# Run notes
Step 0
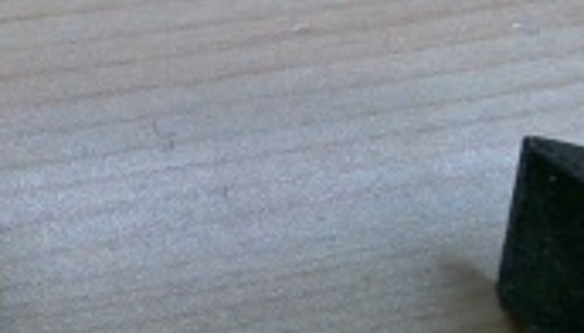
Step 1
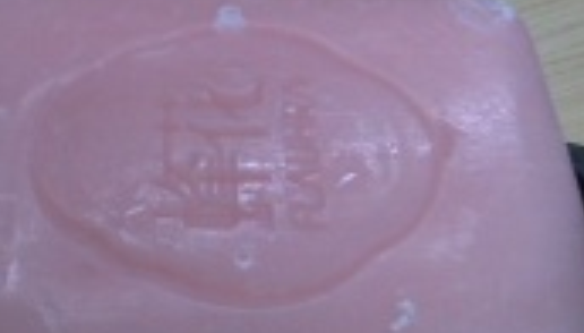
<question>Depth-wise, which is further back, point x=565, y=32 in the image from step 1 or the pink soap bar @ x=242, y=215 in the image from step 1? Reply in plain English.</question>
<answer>Probably point x=565, y=32 in the image from step 1.</answer>
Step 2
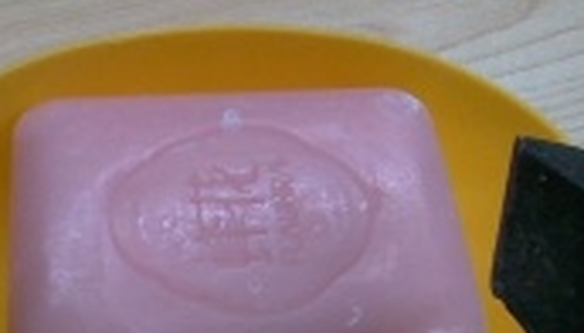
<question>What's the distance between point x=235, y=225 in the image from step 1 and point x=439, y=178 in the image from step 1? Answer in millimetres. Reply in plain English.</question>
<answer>It's about 23 mm.</answer>
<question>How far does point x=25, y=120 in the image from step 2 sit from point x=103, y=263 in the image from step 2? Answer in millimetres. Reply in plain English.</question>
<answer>About 31 mm apart.</answer>
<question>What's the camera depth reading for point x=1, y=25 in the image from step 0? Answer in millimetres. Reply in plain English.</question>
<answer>Roughly 115 mm.</answer>
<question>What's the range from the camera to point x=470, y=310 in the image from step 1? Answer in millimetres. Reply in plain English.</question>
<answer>Looks like 78 mm.</answer>
